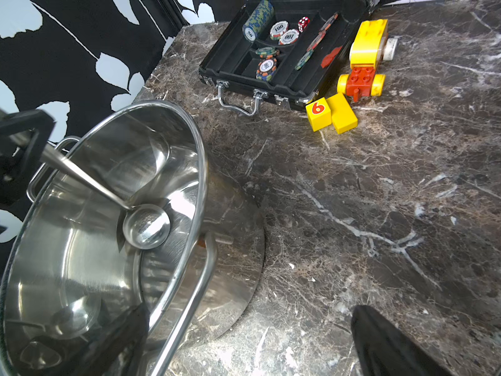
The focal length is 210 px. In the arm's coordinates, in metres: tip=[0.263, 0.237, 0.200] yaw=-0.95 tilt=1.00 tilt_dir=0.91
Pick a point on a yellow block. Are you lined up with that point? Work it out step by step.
Yellow block: at (345, 120)
Going straight down, the gripper lands at: (313, 311)
Offset right in the image ≈ 0.079 m
Offset up in the image ≈ 0.230 m
Image right, in the arm's axes = (cos(yaw), sin(yaw)) = (cos(-0.95), sin(-0.95)) = (0.582, -0.813)
Image up, in the arm's axes = (-sin(yaw), cos(yaw)) = (0.813, 0.582)
Move = offset right · image right + offset up · image up = 0.079 · (0.582, -0.813) + 0.230 · (0.813, 0.582) = (0.233, 0.070) m
New position = tip + move = (0.263, 0.237) + (0.233, 0.070) = (0.496, 0.307) m
Length of the move = √(0.233² + 0.070²) = 0.243 m
Lined up (within 0.02 m)? 0.243 ≥ 0.02, so no
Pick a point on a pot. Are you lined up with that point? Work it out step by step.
Pot: at (67, 249)
Going straight down, the gripper lands at: (313, 311)
Offset right in the image ≈ -0.288 m
Offset up in the image ≈ 0.065 m
Image right, in the arm's axes = (cos(yaw), sin(yaw)) = (cos(-0.95), sin(-0.95)) = (0.582, -0.813)
Image up, in the arm's axes = (-sin(yaw), cos(yaw)) = (0.813, 0.582)
Move = offset right · image right + offset up · image up = -0.288 · (0.582, -0.813) + 0.065 · (0.813, 0.582) = (-0.115, 0.272) m
New position = tip + move = (0.263, 0.237) + (-0.115, 0.272) = (0.148, 0.509) m
Length of the move = √((-0.115)² + 0.272²) = 0.295 m
Lined up (within 0.02 m)? 0.295 ≥ 0.02, so no
